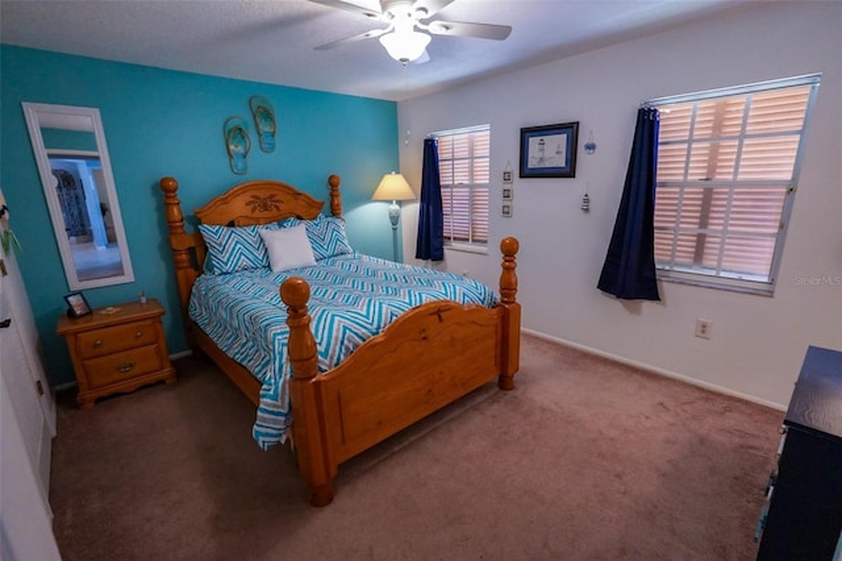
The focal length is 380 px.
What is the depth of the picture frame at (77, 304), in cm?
242.6
